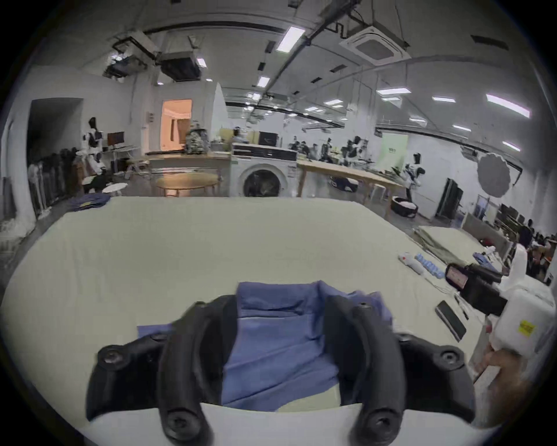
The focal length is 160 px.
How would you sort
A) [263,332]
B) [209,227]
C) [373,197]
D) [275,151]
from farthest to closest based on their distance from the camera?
[373,197] → [275,151] → [209,227] → [263,332]

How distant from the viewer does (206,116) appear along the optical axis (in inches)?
186.01

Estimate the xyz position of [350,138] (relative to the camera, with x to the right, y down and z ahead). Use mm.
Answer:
(2920, -3470, 5751)

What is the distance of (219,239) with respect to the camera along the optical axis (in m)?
0.53

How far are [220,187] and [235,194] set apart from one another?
323mm

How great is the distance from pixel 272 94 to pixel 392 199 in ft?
23.56

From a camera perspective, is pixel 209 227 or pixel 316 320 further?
pixel 209 227

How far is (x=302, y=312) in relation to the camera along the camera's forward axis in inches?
12.43

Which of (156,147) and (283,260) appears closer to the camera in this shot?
(283,260)

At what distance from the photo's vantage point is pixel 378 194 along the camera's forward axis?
4.02 meters

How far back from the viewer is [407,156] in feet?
11.42

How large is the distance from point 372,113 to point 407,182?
4174 millimetres

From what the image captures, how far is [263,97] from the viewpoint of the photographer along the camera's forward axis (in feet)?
21.32

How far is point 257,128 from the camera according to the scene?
7046 mm

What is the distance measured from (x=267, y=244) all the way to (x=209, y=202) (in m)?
0.45

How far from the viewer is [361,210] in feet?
3.43

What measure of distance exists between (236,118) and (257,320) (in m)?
8.55

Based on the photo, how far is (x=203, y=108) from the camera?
456.1 cm

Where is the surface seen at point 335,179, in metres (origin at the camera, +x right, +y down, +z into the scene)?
(1.565, -1.224, 4.288)

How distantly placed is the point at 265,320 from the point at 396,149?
18.355 feet

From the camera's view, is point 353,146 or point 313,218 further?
point 353,146

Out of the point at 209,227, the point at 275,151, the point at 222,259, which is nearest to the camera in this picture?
the point at 222,259

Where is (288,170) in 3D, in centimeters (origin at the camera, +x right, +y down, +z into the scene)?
(9.2, -47.9, 145.9)
